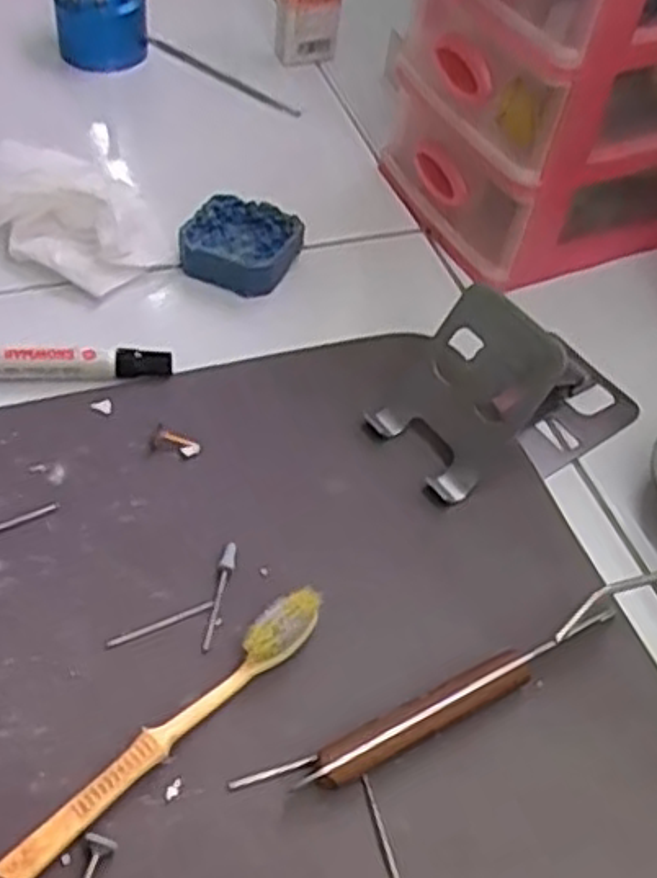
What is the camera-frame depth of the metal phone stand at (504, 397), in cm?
41.2
